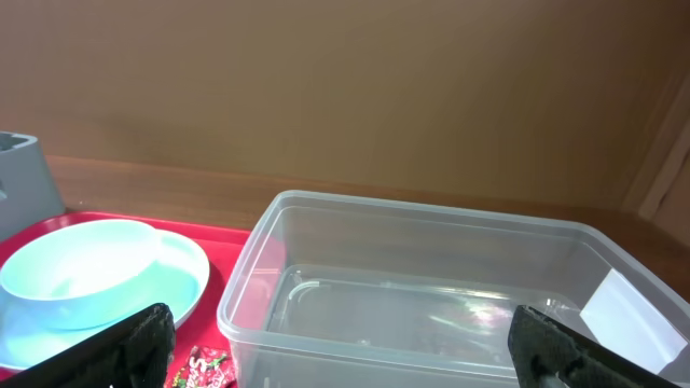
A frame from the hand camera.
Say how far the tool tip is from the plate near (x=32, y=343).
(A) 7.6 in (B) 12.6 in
B
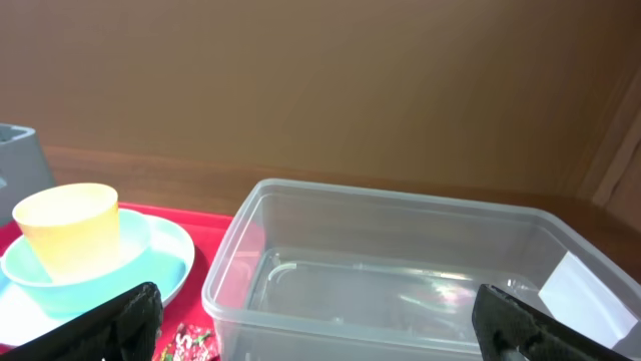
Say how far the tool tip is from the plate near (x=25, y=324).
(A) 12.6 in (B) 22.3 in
A
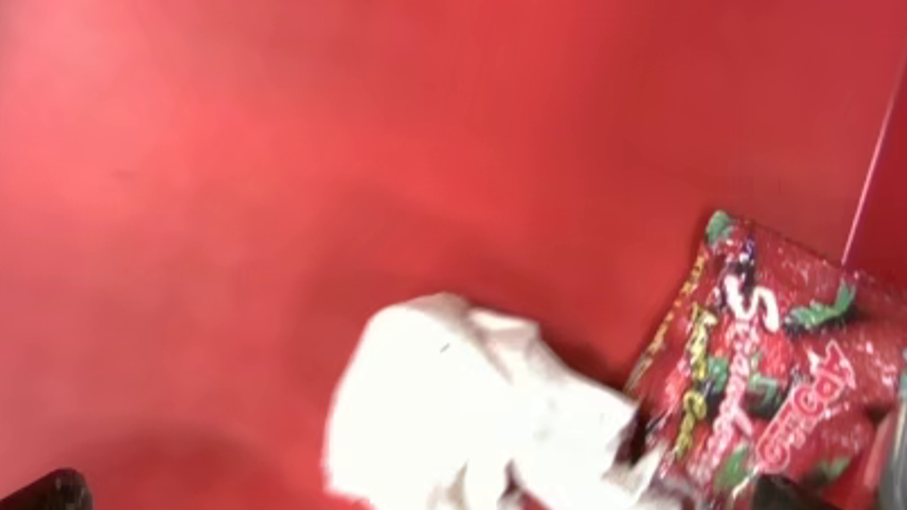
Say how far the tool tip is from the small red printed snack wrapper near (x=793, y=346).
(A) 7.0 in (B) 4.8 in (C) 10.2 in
B
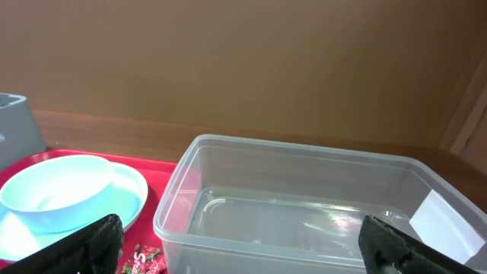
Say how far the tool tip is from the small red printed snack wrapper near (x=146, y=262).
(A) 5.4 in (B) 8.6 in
B
